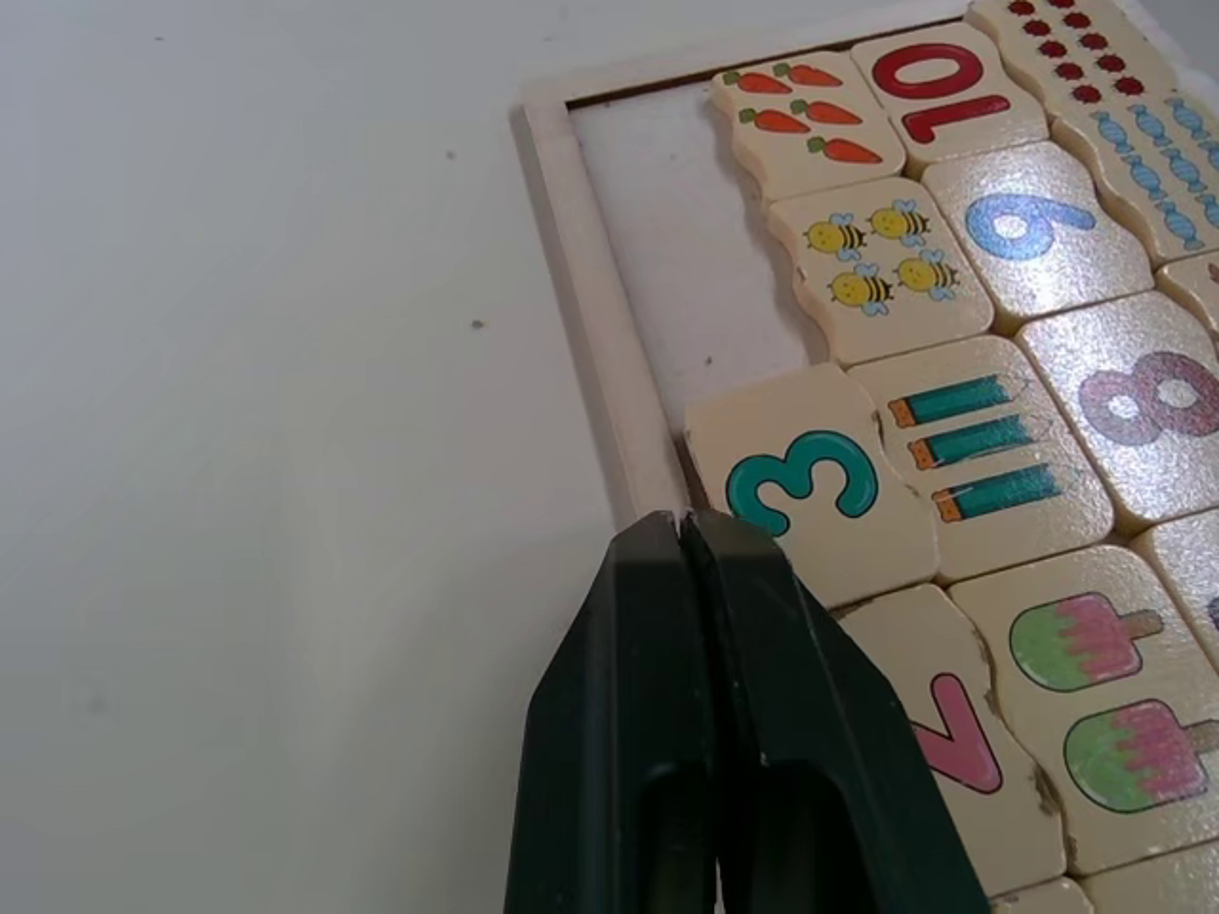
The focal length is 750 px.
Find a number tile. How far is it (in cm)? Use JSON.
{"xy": [789, 456], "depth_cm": 10.9}
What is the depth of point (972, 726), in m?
0.091
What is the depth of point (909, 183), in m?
0.132
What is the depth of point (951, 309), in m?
0.119
